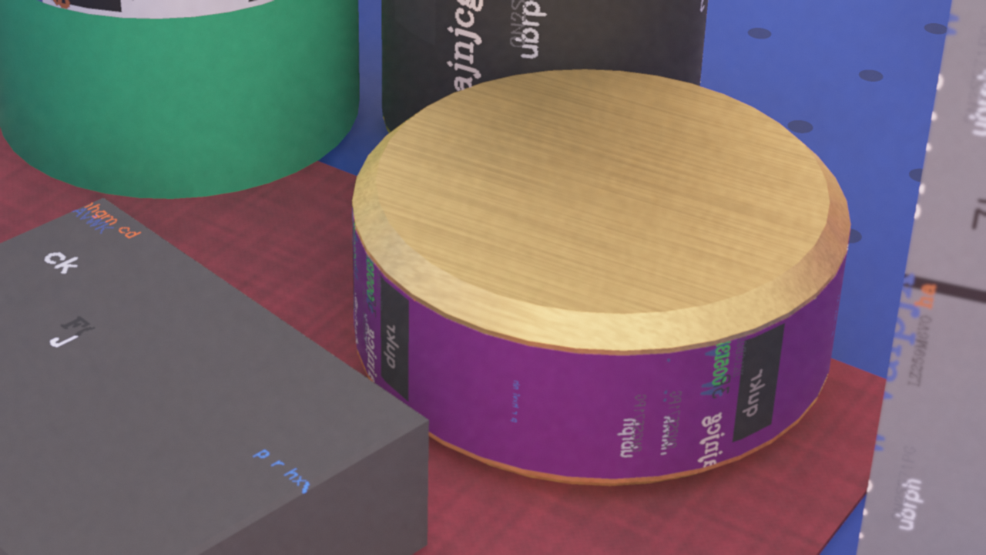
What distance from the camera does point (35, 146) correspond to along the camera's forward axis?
40.9 cm

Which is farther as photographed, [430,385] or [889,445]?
[430,385]

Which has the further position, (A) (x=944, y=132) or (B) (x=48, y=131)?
(B) (x=48, y=131)

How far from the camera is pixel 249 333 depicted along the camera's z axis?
1.065 ft

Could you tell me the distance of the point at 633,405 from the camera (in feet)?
1.06

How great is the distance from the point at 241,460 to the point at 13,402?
3.8 cm

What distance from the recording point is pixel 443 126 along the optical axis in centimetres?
36.2

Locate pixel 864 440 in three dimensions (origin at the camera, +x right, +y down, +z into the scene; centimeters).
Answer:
(6.3, 2.8, 34.9)

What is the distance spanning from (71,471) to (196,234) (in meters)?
0.10

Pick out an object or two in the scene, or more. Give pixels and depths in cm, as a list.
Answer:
- can (598, 274): 32.6 cm

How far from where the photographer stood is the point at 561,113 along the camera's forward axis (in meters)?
0.37

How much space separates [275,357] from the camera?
1.049ft

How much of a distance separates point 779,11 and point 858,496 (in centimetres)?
17.2

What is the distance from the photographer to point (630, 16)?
1.265 ft

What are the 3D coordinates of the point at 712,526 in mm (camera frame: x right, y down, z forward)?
(35, 40, 330)

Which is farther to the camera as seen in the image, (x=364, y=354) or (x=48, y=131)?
(x=48, y=131)

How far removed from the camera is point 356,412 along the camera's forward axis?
30.9cm

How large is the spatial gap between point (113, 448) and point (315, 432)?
0.03m
